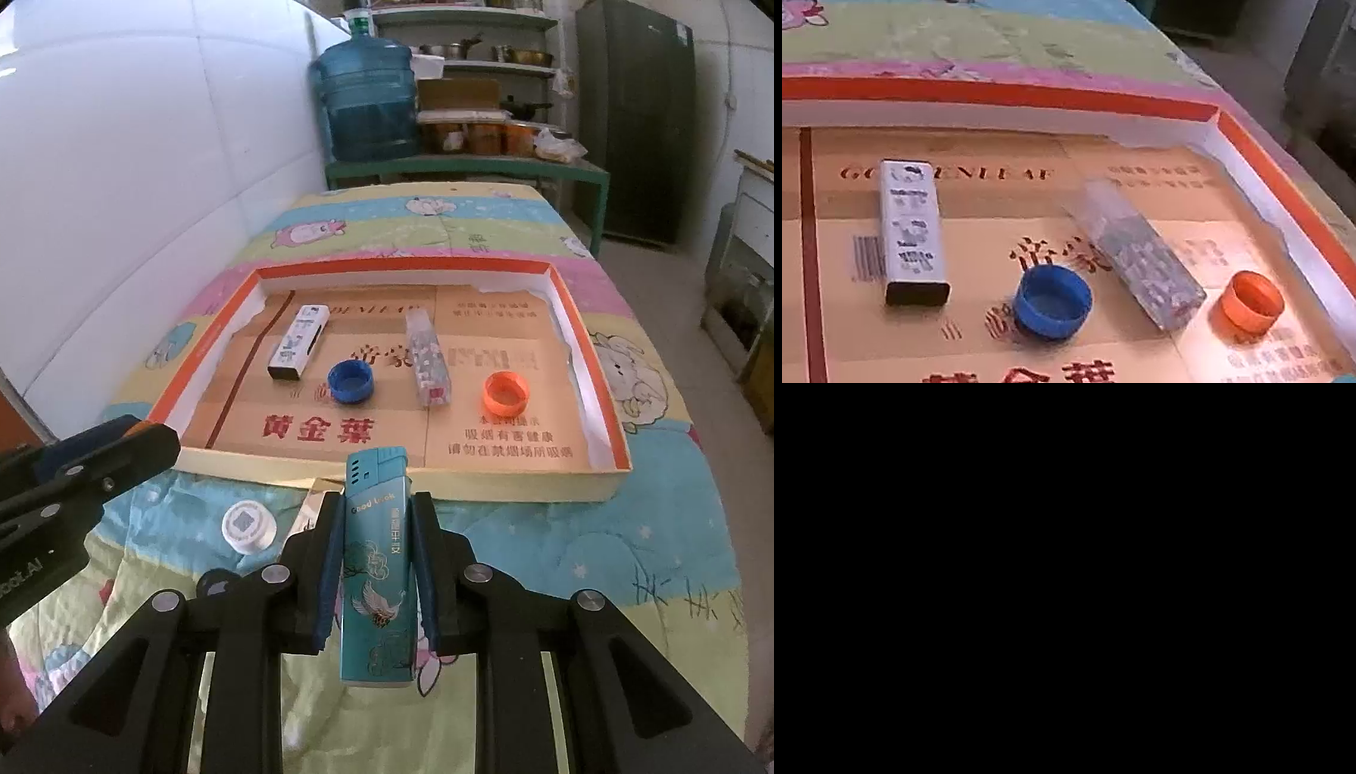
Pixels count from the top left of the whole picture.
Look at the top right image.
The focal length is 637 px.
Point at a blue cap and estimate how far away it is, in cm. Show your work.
Pixel: (1053, 299)
Edge pixels: (1017, 286), (1085, 320)
Size in the image = sqrt((1085 - 1017)^2 + (320 - 286)^2) = 76 px
Actual size: about 3.1 cm
Distance from the camera = focal length * actual size / size in the image = 637 * 3.1 / 76 = 26.0 cm
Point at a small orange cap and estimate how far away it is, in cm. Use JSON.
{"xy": [1251, 302], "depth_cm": 29.0}
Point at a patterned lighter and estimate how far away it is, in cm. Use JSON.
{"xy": [1142, 254], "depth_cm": 27.2}
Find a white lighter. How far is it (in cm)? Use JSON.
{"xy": [912, 244], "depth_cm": 25.4}
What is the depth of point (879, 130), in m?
0.34
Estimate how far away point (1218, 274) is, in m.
0.30
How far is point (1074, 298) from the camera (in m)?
0.26
